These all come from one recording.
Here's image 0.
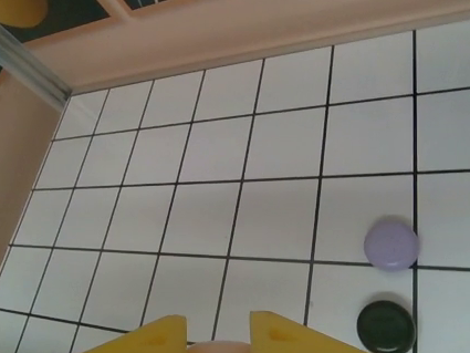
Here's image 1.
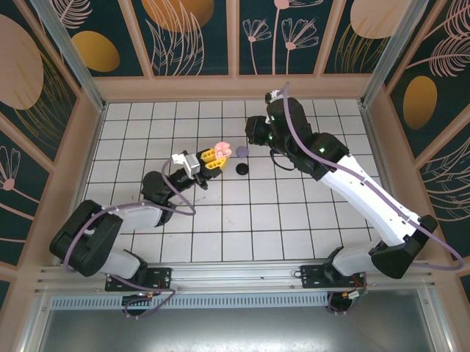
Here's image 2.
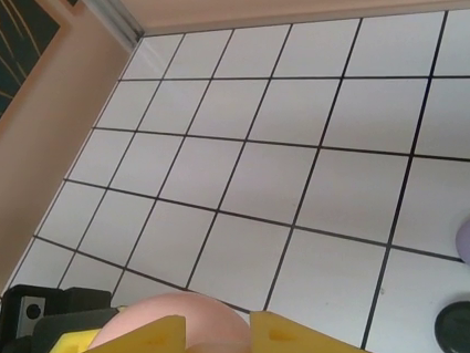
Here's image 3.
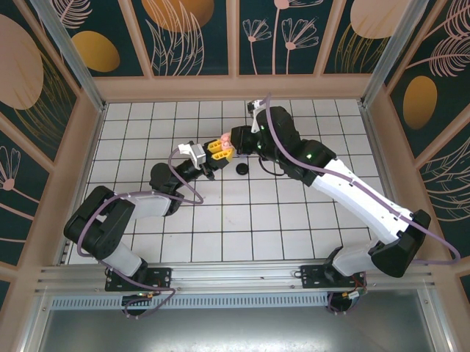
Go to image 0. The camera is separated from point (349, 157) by 0.505 m.
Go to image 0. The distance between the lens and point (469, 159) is 0.446 m.
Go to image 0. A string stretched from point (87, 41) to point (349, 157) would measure 0.486 m.
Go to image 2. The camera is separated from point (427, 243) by 0.408 m.
